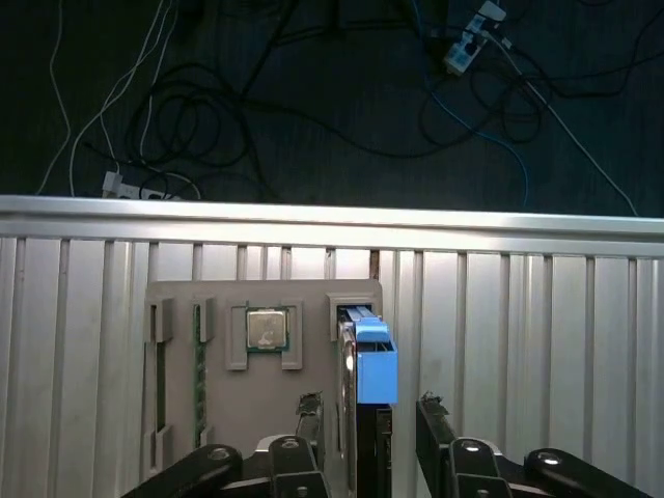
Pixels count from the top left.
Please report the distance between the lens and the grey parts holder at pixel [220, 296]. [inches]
14.1 inches

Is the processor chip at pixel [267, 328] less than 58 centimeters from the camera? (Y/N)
Y

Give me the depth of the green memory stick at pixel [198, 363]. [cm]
33.7 centimeters

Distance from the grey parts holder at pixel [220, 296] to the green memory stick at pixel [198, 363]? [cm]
5.9 centimeters

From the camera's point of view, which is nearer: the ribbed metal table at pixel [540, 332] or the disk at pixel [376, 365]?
the disk

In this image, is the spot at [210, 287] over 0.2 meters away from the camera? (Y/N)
Y

